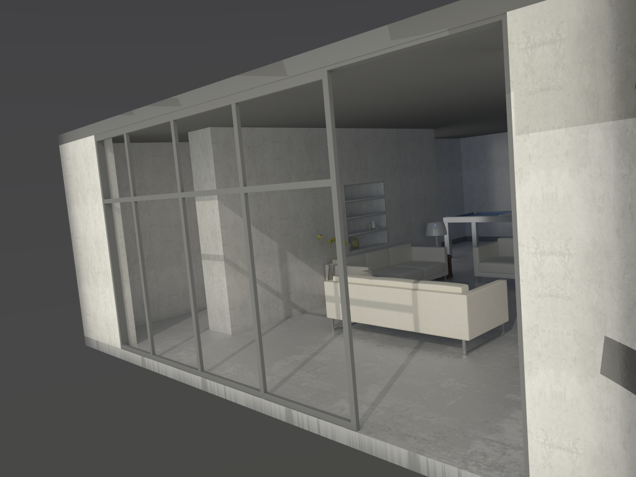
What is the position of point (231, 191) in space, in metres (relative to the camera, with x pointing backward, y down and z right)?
(-4.53, -0.39, -0.71)

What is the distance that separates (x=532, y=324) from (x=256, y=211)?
460cm

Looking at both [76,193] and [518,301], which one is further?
[76,193]

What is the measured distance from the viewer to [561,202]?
8.64 ft

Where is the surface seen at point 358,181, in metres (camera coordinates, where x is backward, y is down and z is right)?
(-8.28, -0.86, 0.60)

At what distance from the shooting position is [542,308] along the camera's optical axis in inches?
109

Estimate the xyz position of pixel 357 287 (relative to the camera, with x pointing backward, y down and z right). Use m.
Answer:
(-6.09, 0.54, 0.44)

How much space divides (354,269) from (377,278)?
1356mm

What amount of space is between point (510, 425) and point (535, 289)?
1.41 metres

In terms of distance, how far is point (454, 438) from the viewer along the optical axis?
364cm

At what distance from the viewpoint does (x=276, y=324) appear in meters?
7.01

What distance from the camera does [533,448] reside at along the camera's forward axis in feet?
9.53

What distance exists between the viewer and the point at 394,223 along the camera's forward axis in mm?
8904

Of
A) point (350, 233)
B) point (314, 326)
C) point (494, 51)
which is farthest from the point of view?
point (350, 233)

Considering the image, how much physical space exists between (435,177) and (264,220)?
12.8 feet

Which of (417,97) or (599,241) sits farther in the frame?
(417,97)

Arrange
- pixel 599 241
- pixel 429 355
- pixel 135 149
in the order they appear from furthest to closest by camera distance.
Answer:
pixel 135 149 > pixel 429 355 > pixel 599 241

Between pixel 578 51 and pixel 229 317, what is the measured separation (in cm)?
509

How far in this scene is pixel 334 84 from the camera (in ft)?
14.2

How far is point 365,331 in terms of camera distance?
20.7 ft

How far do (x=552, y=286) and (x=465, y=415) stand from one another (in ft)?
5.34

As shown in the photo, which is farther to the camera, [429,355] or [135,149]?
[135,149]

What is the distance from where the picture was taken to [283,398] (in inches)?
174
